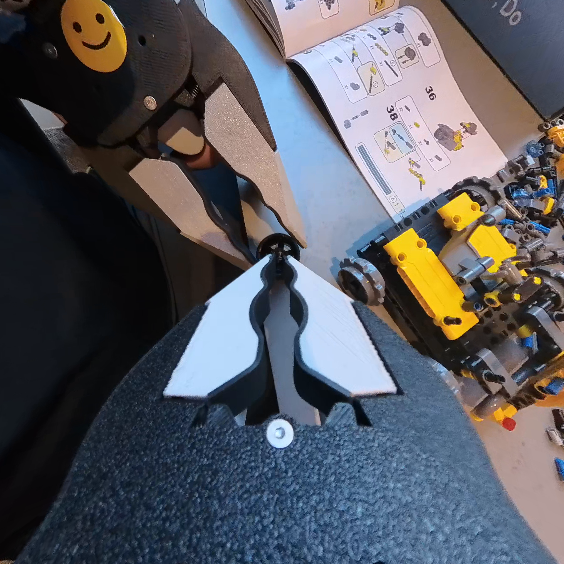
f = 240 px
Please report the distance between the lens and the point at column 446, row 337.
About 162 mm.
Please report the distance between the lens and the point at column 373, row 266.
About 154 mm.
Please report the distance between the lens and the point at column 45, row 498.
About 165 mm.
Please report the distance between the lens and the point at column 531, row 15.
About 193 mm.
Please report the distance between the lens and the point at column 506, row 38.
About 212 mm.
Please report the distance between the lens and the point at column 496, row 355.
About 185 mm.
